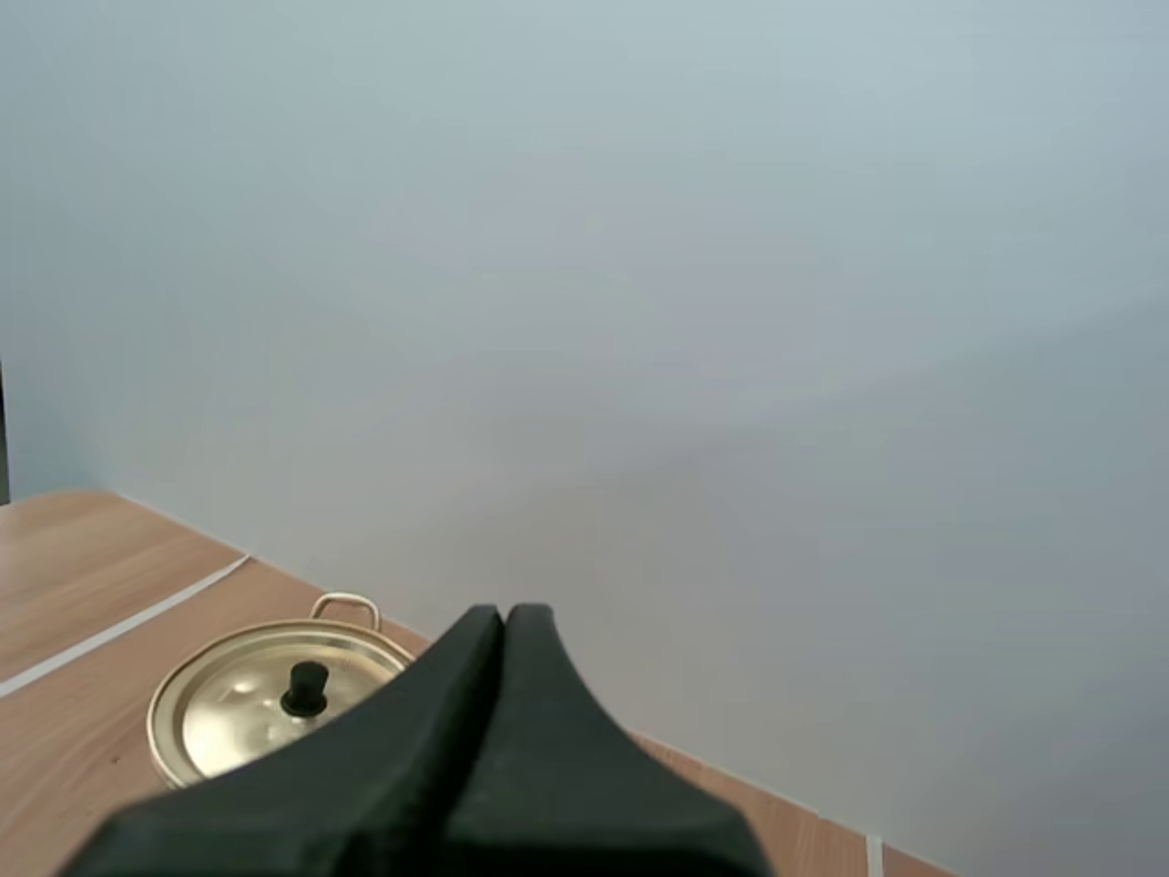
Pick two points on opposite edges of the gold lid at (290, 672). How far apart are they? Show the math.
True span ~ 15.8 cm
Edges: (150, 743), (377, 629)
Span in the image = sqrt((377 - 150)**2 + (743 - 629)**2) = 254 px
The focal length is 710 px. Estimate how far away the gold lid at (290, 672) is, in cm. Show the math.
Distance = focal length * true span / span in the image = 710 * 15.8 / 254 = 44.2 cm
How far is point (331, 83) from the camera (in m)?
0.536
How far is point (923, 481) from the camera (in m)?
0.481
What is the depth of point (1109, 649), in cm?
47.2
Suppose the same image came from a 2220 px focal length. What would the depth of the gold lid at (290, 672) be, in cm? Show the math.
Distance = focal length * true span / span in the image = 2220 * 15.8 / 254 = 138.1 cm
